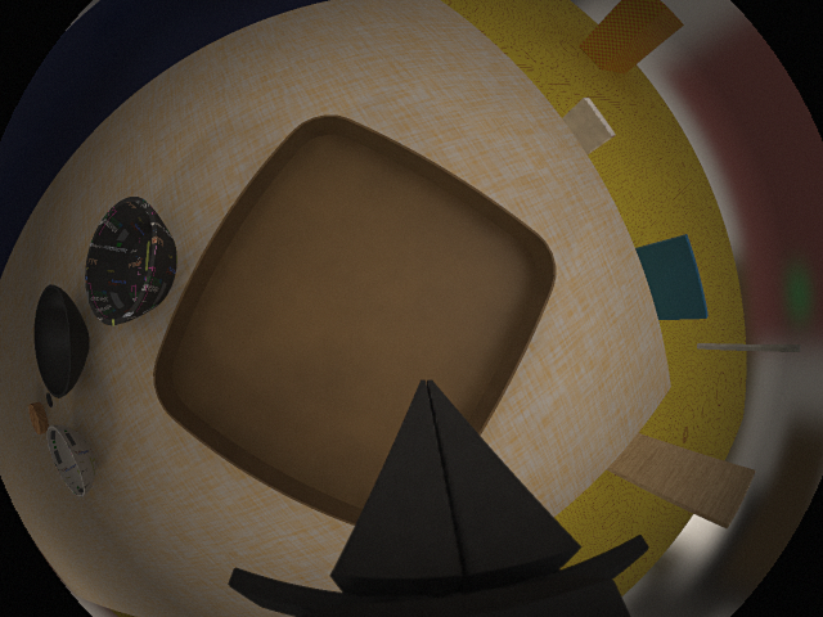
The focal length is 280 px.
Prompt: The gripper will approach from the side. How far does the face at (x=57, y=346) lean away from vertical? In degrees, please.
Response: 40

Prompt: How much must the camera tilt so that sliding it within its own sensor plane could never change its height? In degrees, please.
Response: 10

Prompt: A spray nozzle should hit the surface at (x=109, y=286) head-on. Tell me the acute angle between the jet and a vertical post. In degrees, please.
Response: 72

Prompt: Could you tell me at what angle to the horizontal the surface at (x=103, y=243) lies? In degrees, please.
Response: 76

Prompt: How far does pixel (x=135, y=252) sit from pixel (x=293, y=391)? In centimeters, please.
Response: 21.6

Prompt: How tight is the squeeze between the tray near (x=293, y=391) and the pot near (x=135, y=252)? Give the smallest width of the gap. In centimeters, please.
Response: 2.5

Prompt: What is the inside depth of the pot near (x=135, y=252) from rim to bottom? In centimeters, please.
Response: 4.5

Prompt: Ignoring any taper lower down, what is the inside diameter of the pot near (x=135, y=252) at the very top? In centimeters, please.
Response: 9.9

